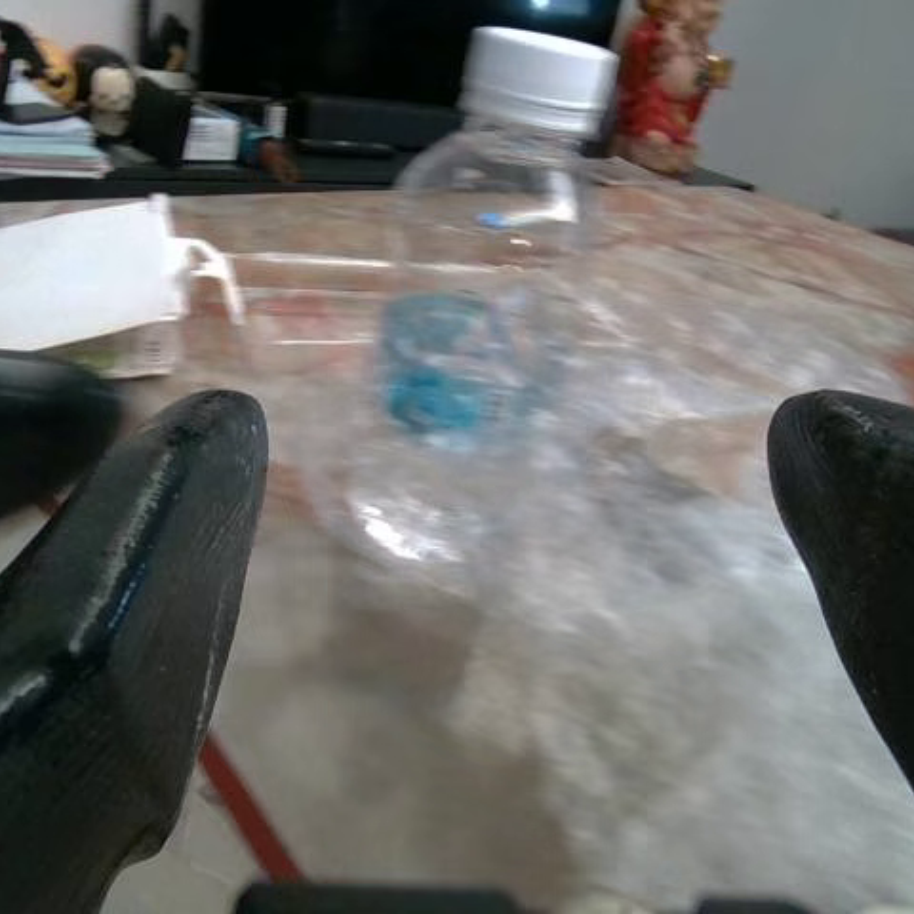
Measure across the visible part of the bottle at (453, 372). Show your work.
True span ≈ 13.2 cm
Opposite edges: (398, 564), (550, 37)
Apparent span = √((550 - 398)² + (564 - 37)²) = 548 px
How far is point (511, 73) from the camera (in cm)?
15.0
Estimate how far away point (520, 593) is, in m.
0.215
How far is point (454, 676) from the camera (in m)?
0.187
